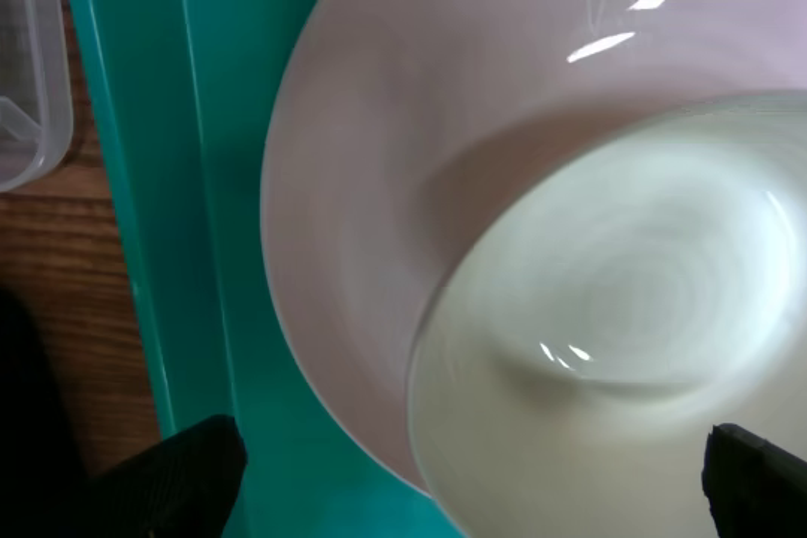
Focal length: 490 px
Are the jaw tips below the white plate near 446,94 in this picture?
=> Yes.
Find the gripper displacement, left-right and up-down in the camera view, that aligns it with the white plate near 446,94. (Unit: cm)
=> Left 0.6 cm, up 5.9 cm.
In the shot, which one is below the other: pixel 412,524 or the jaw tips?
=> Pixel 412,524.
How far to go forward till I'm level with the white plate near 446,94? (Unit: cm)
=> 5.1 cm.
